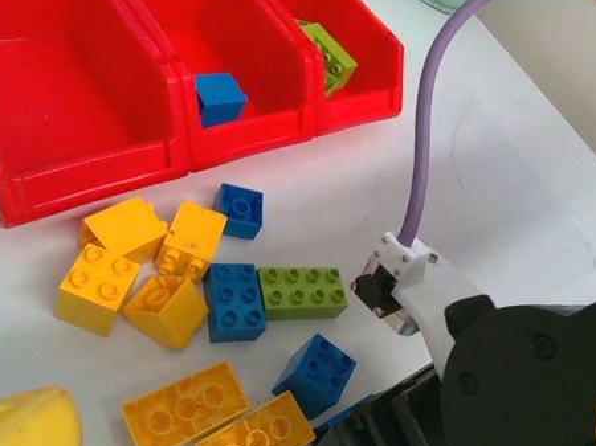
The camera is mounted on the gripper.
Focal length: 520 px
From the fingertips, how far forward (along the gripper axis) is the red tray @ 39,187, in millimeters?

203 mm

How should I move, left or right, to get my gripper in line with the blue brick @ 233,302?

left

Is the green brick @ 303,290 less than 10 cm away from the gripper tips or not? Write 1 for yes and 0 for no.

0

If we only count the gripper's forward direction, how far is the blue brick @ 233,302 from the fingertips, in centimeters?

20.5 cm

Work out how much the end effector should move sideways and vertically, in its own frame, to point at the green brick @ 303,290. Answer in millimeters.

21 mm left, 127 mm down

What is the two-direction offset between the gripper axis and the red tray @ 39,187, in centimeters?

16.8 cm left, 3.8 cm down

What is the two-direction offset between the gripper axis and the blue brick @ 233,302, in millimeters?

63 mm left, 117 mm down

